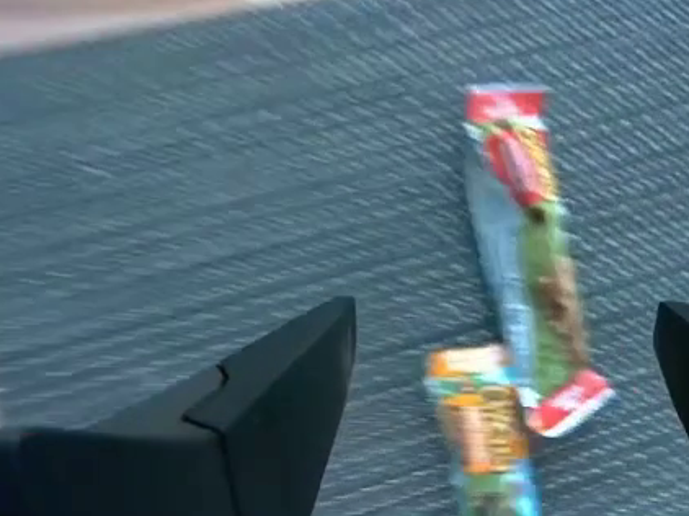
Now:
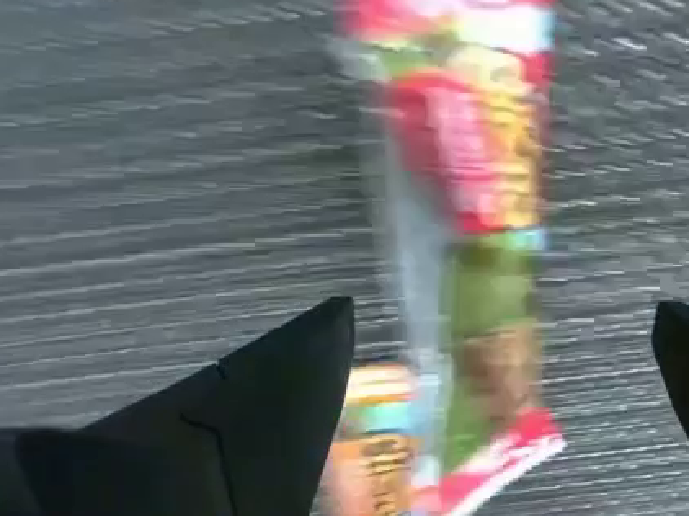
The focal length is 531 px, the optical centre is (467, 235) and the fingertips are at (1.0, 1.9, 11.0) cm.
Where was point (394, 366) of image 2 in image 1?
[491, 345]
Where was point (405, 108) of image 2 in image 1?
[489, 150]
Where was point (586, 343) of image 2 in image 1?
[623, 311]
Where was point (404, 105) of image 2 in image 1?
[489, 149]
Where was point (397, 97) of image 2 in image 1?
[487, 146]
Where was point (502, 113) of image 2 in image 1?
[533, 150]
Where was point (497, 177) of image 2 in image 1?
[537, 175]
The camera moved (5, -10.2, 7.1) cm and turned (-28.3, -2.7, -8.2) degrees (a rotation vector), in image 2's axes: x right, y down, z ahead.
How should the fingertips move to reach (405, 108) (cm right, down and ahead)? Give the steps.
Same point in image 1: (489, 150)
Lens distortion: small
Without the rotation = (489, 150) rotated by (28.3, 2.7, 8.2) degrees = (560, -163)
Parallax in y = -163 - 108 = -271 px
Pixels from centre = -163 - 235 = -398 px
Depth = (focal length * move down - pixels from centre * move ahead) / parallax = (531 * (-10.2) - (-398) * 7.1) / (-271) = (-5416.2 - (-2825.8)) / (-271) = -2590.4 / (-271) = 9.6 cm
Right of the camera = (x - centre x) * depth / focal length = (405 - 467) * 9.6 / 531 = -1.1 cm
Down from the camera = (y - centre y) * depth / focal length = (108 - 235) * 9.6 / 531 = -2.3 cm
From the fingertips = (right, down, depth) - fingertips = (-1.1, -2.3, 9.6) - (1.0, 1.9, 11.0) = (-2.1, -4.2, -1.4) cm
Is that point where the fingertips would close? no
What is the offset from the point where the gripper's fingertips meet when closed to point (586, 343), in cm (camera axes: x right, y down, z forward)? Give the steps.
Same point in image 1: (623, 311)
Lens distortion: small
Without the rotation = (623, 311) rotated by (28.3, 2.7, 8.2) degrees = (665, 66)
Parallax in y = 66 - 343 = -277 px
Pixels from centre = 66 - 235 = -169 px
Depth = (focal length * move down - pixels from centre * move ahead) / parallax = (531 * (-10.2) - (-169) * 7.1) / (-277) = (-5416.2 - (-1199.9)) / (-277) = -4216.3 / (-277) = 15.2 cm
Right of the camera = (x - centre x) * depth / focal length = (586 - 467) * 15.2 / 531 = 3.4 cm
Down from the camera = (y - centre y) * depth / focal length = (343 - 235) * 15.2 / 531 = 3.1 cm
From the fingertips = (right, down, depth) - fingertips = (3.4, 3.1, 15.2) - (1.0, 1.9, 11.0) = (2.4, 1.2, 4.2) cm
Is that point where the fingertips would close? no
